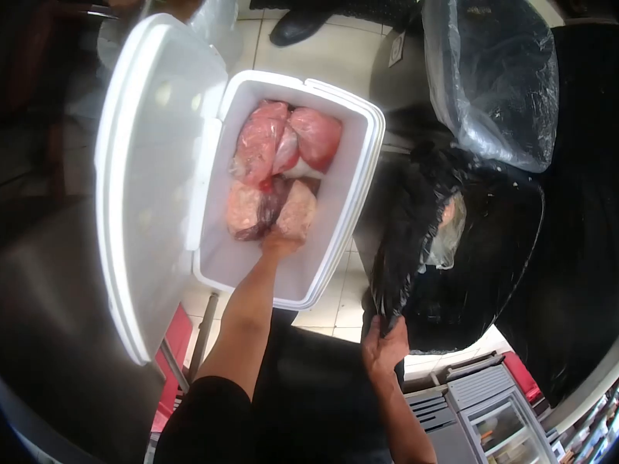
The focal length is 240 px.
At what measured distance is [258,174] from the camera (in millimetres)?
541

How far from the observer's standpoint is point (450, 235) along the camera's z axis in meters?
0.57

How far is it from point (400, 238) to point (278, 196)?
42.4 centimetres

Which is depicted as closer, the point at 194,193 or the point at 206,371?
the point at 206,371

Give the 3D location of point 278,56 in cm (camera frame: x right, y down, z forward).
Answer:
(-9.7, -52.3, 56.2)

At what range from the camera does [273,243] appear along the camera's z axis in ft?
1.86

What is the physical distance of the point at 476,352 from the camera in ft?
3.73

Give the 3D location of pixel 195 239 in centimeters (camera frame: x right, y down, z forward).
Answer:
(-21.3, 1.5, 40.6)

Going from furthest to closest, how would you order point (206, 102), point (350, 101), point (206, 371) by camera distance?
point (350, 101), point (206, 102), point (206, 371)

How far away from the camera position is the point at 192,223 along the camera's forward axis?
39.0 cm

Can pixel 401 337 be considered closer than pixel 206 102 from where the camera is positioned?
No

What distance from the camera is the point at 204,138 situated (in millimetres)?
334

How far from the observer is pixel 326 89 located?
0.35m

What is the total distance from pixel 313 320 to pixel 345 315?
0.14 metres

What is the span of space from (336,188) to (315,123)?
0.619ft

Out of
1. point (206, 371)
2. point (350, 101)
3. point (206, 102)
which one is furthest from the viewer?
point (350, 101)

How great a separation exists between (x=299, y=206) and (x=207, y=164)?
12.58 inches

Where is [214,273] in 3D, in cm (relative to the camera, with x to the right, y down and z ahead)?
(-23.5, 10.3, 54.8)

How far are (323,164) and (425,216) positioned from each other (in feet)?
1.14

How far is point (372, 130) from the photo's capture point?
0.38 metres

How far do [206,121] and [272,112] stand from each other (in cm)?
20.3

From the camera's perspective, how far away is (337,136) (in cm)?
54.2
